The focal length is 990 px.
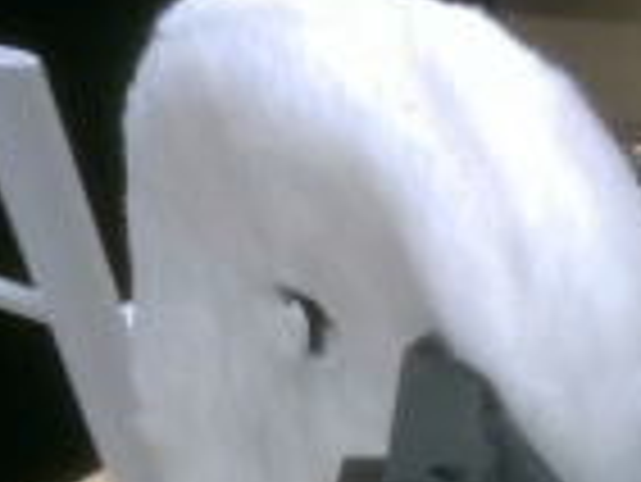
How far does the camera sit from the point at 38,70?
0.264 metres

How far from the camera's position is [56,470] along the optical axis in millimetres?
1253

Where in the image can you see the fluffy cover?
[420,247]

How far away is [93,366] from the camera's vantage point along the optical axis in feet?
0.950

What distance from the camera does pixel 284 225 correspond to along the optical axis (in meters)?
0.125

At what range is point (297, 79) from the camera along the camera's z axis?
110 millimetres

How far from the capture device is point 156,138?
0.513 ft

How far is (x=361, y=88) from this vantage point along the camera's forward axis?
0.100 metres

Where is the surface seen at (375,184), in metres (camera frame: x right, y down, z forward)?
(0.006, -0.005, 0.097)

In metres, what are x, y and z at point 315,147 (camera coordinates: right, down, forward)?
(0.000, -0.009, 0.106)

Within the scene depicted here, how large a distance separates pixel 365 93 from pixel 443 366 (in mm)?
28

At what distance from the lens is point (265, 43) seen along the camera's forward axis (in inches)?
4.70
